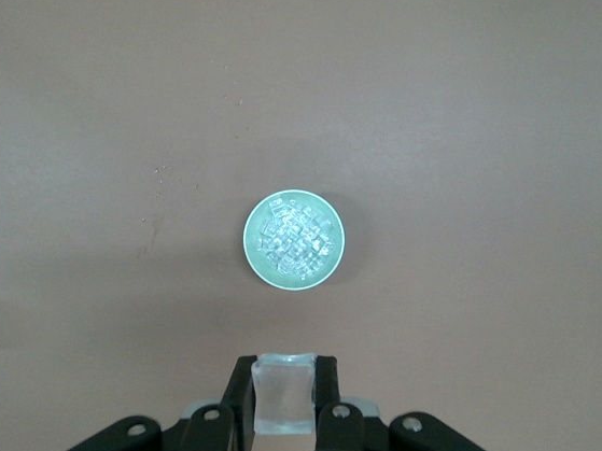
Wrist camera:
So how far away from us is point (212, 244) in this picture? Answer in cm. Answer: Close to 61.2 centimetres.
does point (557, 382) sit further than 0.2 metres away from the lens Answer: Yes
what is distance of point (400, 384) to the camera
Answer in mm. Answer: Somewhere near 620 millimetres.
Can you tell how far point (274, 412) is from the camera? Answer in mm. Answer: 141 millimetres, roughly.
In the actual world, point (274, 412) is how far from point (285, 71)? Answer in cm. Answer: Somewhere around 52.7 centimetres.
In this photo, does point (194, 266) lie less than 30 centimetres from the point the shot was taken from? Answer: No
